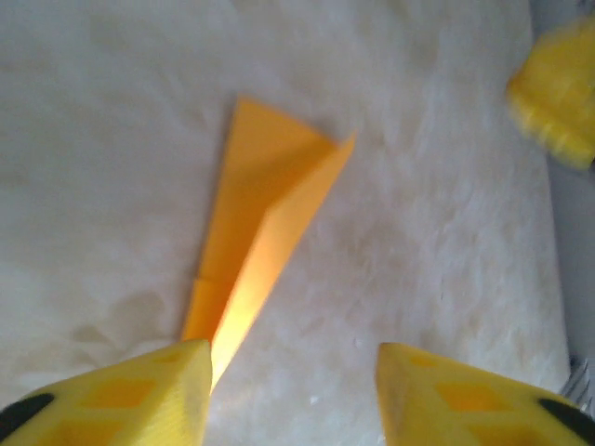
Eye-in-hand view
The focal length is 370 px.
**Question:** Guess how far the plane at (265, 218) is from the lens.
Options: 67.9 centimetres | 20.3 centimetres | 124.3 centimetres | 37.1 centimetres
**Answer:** 20.3 centimetres

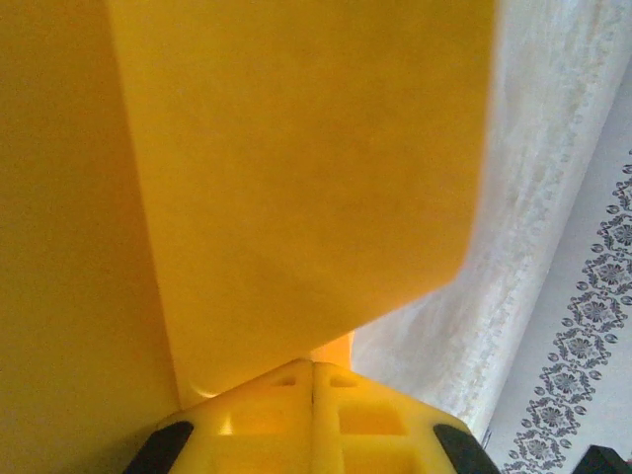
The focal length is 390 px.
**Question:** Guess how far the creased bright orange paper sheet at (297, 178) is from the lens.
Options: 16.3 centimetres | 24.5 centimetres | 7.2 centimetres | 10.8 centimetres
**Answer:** 7.2 centimetres

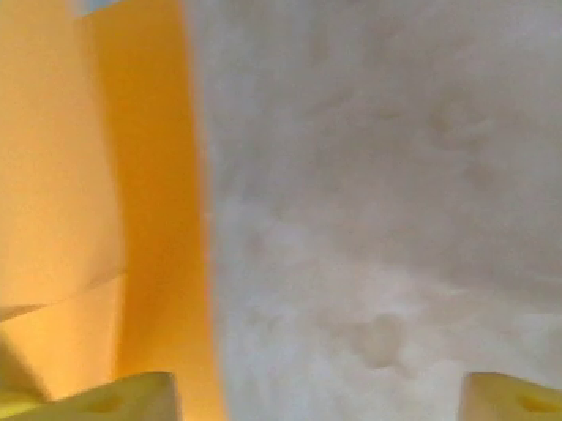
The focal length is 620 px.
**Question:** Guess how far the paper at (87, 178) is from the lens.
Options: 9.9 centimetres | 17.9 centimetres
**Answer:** 17.9 centimetres

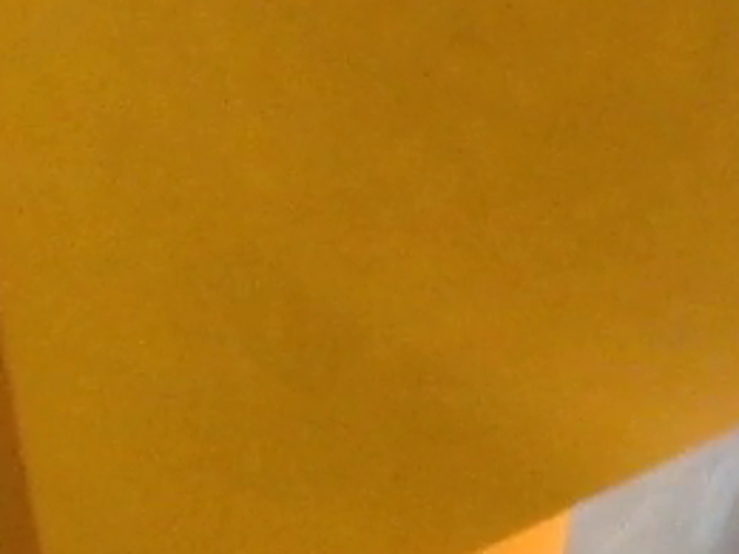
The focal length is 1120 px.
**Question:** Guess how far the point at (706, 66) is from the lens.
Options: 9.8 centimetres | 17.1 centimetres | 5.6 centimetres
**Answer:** 9.8 centimetres

